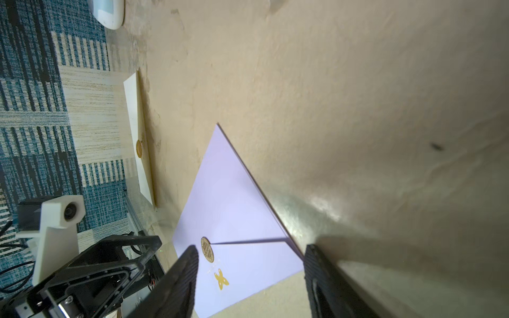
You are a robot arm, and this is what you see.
Q: From the jaws, how far left or right is the round gold seal at pixel column 205, row 244?
[A] right: 50 millimeters
[B] left: 50 millimeters
A: [B] left: 50 millimeters
Q: What's the approach distance from the fingertips to the round gold seal at pixel column 205, row 244?
[A] 37 millimeters
[B] 71 millimeters
A: [B] 71 millimeters
